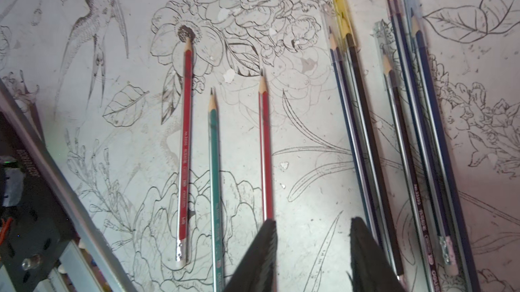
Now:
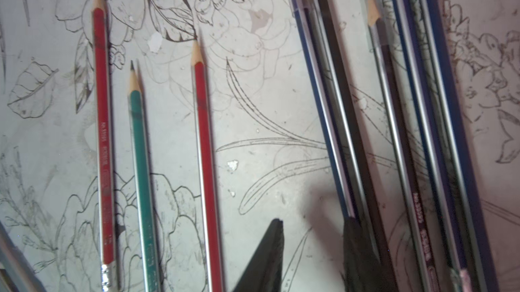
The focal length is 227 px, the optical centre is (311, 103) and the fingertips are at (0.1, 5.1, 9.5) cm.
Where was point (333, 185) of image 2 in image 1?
[356, 181]
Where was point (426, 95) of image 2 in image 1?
[422, 120]
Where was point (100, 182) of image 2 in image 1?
[180, 176]
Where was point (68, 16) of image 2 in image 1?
[161, 53]
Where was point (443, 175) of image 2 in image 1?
[434, 174]
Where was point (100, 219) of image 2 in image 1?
[177, 205]
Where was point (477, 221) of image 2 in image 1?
[456, 206]
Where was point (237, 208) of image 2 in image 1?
[286, 197]
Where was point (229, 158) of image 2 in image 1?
[281, 160]
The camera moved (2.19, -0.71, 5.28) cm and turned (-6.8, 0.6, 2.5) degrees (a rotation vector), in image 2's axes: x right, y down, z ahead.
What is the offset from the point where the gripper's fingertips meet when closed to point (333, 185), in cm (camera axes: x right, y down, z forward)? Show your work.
In image 1: (356, 181)
Lens distortion: small
Without the rotation = (356, 181) rotated by (6.8, -0.6, -2.5) degrees = (355, 150)
Shift in y = 150 − 185 = -35 px
Pixels from centre = 150 − 103 = 47 px
Depth = (focal length × move down − pixels from centre × move ahead) ÷ shift = (227 × (-0.71) − 47 × 5.28) ÷ (-35) = (-161.17 − 248.16) ÷ (-35) = -409.33 ÷ (-35) = 11.7 cm
Right of the camera ≈ 1.1 cm
Down from the camera ≈ 3.9 cm
Offset = (right, down, depth) − fingertips = (1.1, 3.9, 11.7) − (0.1, 5.1, 9.5) = (1.0, -1.2, 2.2) cm
Would the fingertips close on that exact spot? no
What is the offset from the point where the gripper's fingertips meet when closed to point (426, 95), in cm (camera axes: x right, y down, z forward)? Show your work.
In image 1: (422, 120)
Lens distortion: small
Without the rotation = (422, 120) rotated by (6.8, -0.6, -2.5) degrees = (419, 88)
Shift in x = 419 − 426 = -7 px, too small to triangulate
Estimated depth ≈ 9.5 cm
Right of the camera = (x − centre x) × depth ÷ focal length = (426 − 311) × 9.5 ÷ 227 = 4.8 cm
Down from the camera = (y − centre y) × depth ÷ focal length = (95 − 103) × 9.5 ÷ 227 = -0.3 cm
Offset = (right, down, depth) − fingertips = (4.8, -0.3, 9.5) − (0.1, 5.1, 9.5) = (4.7, -5.4, 0.0) cm
Would the fingertips close on that exact spot? no
